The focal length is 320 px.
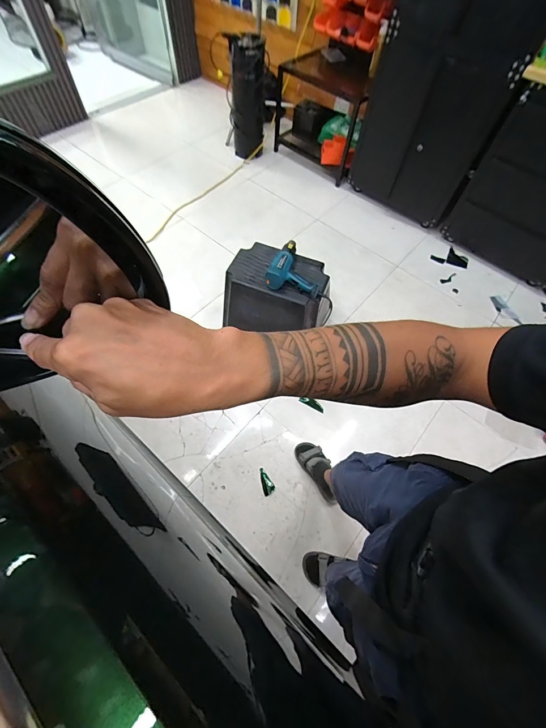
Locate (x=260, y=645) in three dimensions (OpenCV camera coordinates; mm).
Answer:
(-14, 312, 354)

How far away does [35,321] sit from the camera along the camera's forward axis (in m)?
0.219

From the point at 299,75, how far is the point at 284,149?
41.1cm

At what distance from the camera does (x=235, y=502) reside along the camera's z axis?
122.2cm

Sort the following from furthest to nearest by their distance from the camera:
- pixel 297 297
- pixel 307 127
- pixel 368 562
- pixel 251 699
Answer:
pixel 307 127 → pixel 297 297 → pixel 368 562 → pixel 251 699

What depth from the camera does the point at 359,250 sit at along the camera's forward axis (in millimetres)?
1937

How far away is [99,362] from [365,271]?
6.220 ft

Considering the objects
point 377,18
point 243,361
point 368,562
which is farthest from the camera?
point 377,18

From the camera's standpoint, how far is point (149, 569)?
0.365 metres

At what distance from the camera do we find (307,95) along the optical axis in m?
2.191

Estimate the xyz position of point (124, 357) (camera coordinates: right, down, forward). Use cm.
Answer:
(-7.9, -0.3, 17.0)

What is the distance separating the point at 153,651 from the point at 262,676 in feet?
0.382

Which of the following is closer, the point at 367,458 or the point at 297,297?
the point at 367,458

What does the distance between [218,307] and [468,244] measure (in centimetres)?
153.4

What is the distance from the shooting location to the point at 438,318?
177.9 cm

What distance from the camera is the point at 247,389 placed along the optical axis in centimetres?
19.9

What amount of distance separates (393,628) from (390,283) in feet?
5.703

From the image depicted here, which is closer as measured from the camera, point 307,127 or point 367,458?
point 367,458

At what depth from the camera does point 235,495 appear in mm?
1237

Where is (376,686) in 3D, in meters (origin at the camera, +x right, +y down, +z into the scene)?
(0.138, 0.429, 0.424)

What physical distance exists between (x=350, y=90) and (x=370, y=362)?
8.132 feet

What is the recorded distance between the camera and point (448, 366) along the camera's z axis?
0.850 ft

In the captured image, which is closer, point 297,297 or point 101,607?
point 101,607
